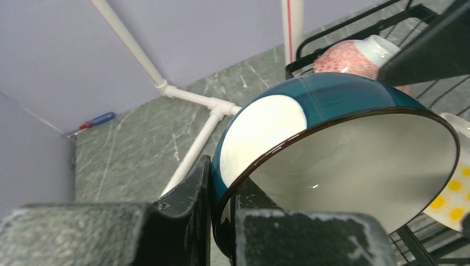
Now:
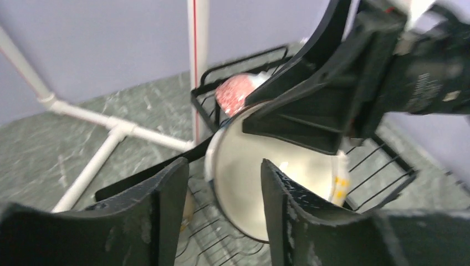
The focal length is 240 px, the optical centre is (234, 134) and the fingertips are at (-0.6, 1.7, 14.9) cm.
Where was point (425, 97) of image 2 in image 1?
out of view
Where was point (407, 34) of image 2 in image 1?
out of view
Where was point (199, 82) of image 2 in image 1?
[295, 55]
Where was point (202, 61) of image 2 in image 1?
[297, 31]
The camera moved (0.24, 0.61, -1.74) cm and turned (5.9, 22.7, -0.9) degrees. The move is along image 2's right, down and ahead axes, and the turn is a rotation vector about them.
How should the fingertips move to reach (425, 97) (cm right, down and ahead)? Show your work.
Same point in image 1: out of view, so can't triangulate
Estimated depth ~ 16.4 cm
Right of the camera ~ 13.3 cm
Down from the camera ~ -2.5 cm
Offset = (right, down, depth) - fingertips = (13.3, -2.5, 16.4) - (-0.6, 1.7, 14.9) = (13.9, -4.2, 1.5) cm
Between the fingers? no
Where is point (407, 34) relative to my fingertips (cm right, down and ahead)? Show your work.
Same point in image 1: out of view, so can't triangulate
Estimated depth ~ 13.5 cm
Right of the camera ~ 9.9 cm
Down from the camera ~ -5.7 cm
Offset = (right, down, depth) - fingertips = (9.9, -5.7, 13.5) - (-0.6, 1.7, 14.9) = (10.5, -7.4, -1.4) cm
Between the fingers? no
